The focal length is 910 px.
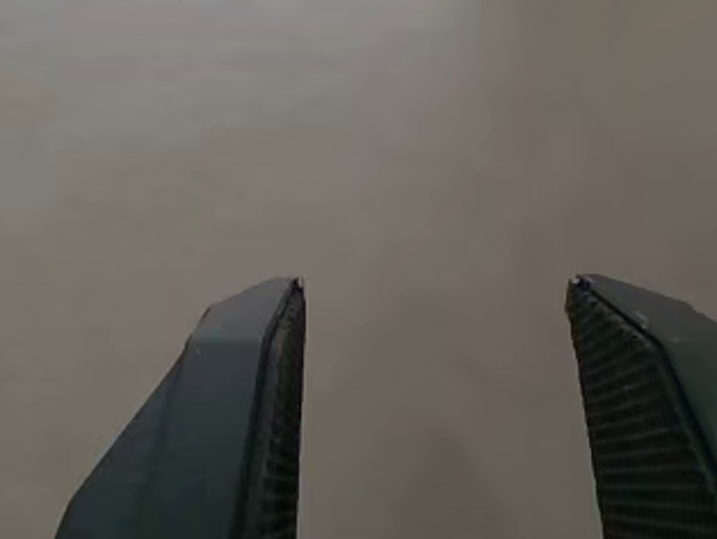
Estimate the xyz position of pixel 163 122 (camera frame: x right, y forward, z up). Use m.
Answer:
(-0.039, 0.183, 0.030)

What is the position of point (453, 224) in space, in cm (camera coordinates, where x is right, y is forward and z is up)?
(1.7, 16.0, 0.8)

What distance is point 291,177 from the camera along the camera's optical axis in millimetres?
171

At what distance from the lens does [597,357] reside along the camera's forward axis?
3.57 inches

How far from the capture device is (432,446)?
0.338 ft

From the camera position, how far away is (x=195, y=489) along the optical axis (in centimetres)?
6.5

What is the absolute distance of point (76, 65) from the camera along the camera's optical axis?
0.644 ft

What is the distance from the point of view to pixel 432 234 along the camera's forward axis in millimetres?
158

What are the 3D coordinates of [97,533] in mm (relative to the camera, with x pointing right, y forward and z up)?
(-18, 64, -18)

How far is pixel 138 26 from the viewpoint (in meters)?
0.204

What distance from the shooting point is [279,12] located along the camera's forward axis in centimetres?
20.6

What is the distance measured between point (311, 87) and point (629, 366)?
12.0 centimetres

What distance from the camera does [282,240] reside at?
0.160 meters

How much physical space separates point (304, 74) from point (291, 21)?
2.0 centimetres
